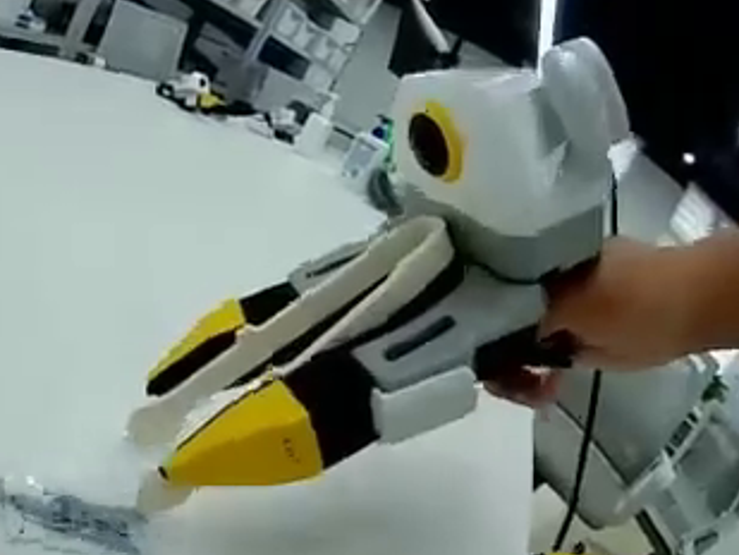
Tell me by how much the spot at <553, 360> is farther from the camera than the spot at <376, 371>. Use cm.

6.1 cm

Say the depth of the spot at <300, 340>. Use cm.

18.9 cm

depth check: the spot at <524, 13> vs the spot at <149, 96>, which is farther

The spot at <524, 13>

Estimate depth: the spot at <204, 3>. Use cm.

301.4 cm

Find out if the spot at <606, 470> is farther than 220 cm from the camera
Write 1 for yes and 0 for no.

0

